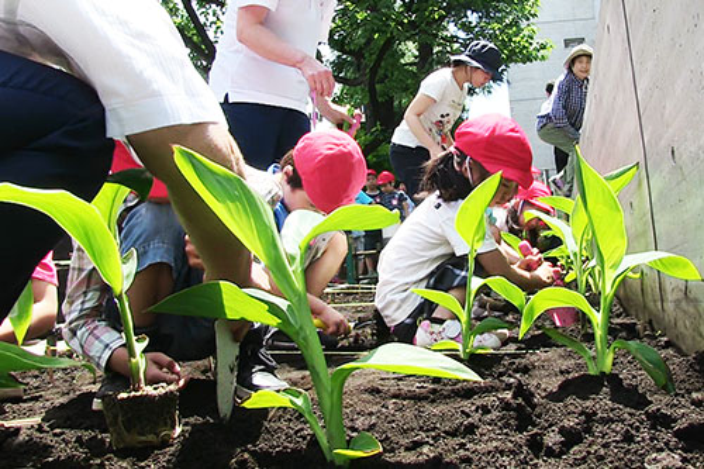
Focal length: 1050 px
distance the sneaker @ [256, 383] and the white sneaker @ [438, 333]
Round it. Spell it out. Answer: sixty-nine centimetres
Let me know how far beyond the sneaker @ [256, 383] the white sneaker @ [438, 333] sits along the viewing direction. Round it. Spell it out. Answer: fifty-three centimetres
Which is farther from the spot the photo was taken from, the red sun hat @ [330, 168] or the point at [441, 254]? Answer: the point at [441, 254]
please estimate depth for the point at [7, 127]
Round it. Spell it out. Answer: one hundred seventy-one centimetres
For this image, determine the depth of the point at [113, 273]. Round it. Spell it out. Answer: one hundred seventy-seven centimetres
